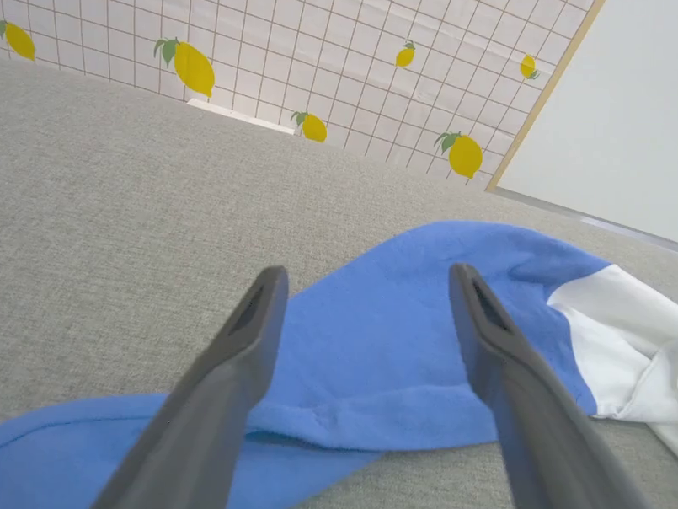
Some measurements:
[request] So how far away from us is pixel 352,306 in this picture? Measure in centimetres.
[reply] The camera is 20.8 centimetres from pixel 352,306.
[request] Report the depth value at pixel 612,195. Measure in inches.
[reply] The camera is 43.7 inches from pixel 612,195.
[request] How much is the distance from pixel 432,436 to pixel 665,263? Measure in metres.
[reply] That's roughly 0.383 metres.
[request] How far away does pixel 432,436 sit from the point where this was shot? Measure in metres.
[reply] Pixel 432,436 sits about 0.167 metres away.
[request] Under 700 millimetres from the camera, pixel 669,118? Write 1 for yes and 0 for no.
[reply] 0
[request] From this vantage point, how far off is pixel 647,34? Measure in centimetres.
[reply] 85.1 centimetres from the camera.
